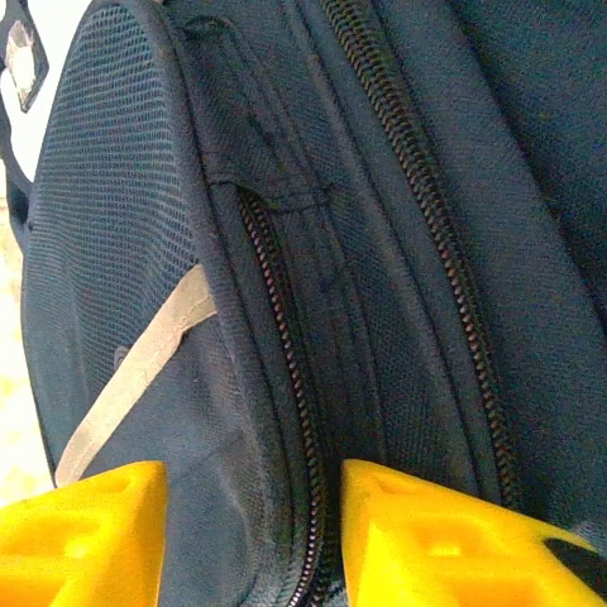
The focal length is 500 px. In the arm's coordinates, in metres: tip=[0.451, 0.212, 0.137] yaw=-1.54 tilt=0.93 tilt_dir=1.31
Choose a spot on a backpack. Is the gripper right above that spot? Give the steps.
Backpack: pixel (325, 233)
Spot straight below the gripper: (254, 485)
Error right in the picture ≈ 0.002 m
Error up in the picture ≈ 0.047 m
Picture right, in the arm's axes = (cos(yaw), sin(yaw)) = (cos(-1.54), sin(-1.54)) = (0.031, -1.000)
Picture up, in the arm's axes = (-sin(yaw), cos(yaw)) = (1.000, 0.031)
Move = error right × picture right + error up × picture up = 0.002 × (0.031, -1.000) + 0.047 × (1.000, 0.031) = (0.047, -0.001) m
New position = tip + move = (0.451, 0.212) + (0.047, -0.001) = (0.498, 0.211) m
Length of the move = √(0.047² + (-0.001)²) = 0.047 m
Lined up (within 0.02 m)? 0.047 ≥ 0.02, so no
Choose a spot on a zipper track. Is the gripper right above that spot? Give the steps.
Zipper track: pixel (369, 56)
Spot straight below the gripper: (254, 485)
Error right in the picture ≈ 0.003 m
Error up in the picture ≈ 0.078 m
Picture right, in the arm's axes = (cos(yaw), sin(yaw)) = (cos(-1.54), sin(-1.54)) = (0.031, -1.000)
Picture up, in the arm's axes = (-sin(yaw), cos(yaw)) = (1.000, 0.031)
Move = error right × picture right + error up × picture up = 0.003 × (0.031, -1.000) + 0.078 × (1.000, 0.031) = (0.078, -0.001) m
New position = tip + move = (0.451, 0.212) + (0.078, -0.001) = (0.529, 0.211) m
Length of the move = √(0.078² + (-0.001)²) = 0.078 m
Lined up (within 0.02 m)? 0.078 ≥ 0.02, so no
